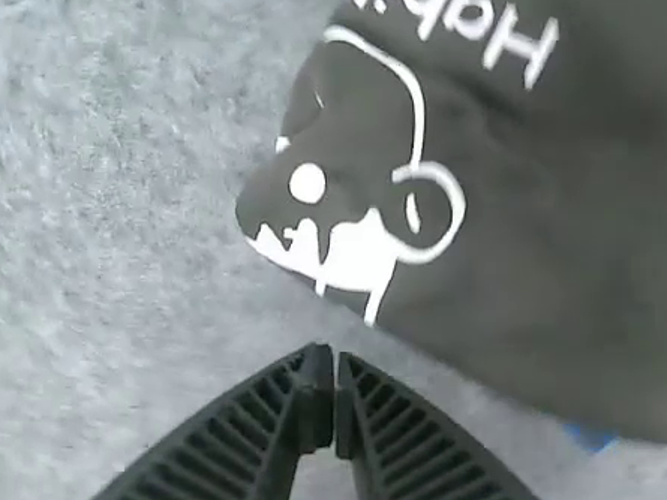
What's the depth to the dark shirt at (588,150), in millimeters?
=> roughly 191 millimeters
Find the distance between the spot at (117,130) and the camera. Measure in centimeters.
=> roughly 26.2 centimeters
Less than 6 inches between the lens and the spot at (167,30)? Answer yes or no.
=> no
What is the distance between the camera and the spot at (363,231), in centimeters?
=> roughly 20.1 centimeters
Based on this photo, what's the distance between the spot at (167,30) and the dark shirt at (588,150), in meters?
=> roughly 0.161 meters
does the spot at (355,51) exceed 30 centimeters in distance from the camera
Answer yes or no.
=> no
